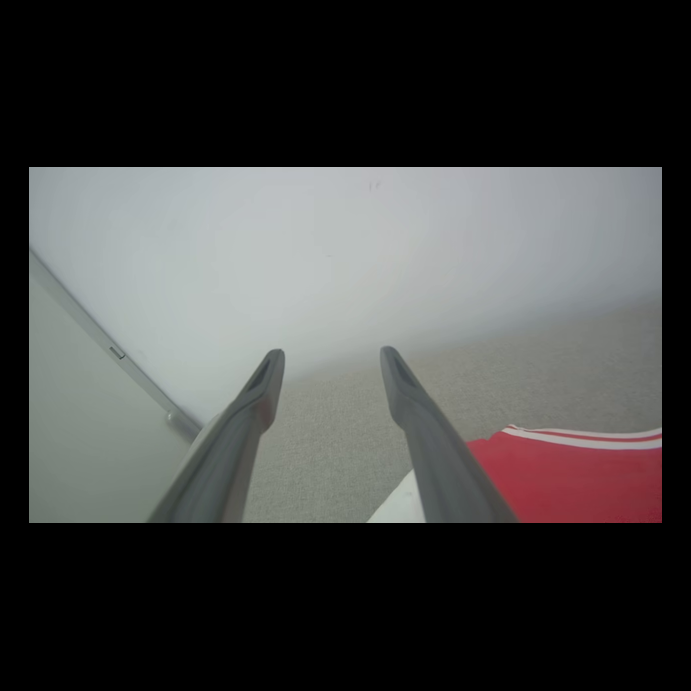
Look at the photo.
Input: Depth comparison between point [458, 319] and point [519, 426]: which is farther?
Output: point [458, 319]
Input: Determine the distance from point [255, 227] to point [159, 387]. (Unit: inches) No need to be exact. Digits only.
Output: 19
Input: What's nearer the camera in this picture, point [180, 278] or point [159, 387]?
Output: point [180, 278]
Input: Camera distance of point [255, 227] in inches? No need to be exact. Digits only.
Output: 18
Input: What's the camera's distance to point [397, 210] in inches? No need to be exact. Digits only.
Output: 16
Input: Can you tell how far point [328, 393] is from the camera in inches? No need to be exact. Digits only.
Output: 15
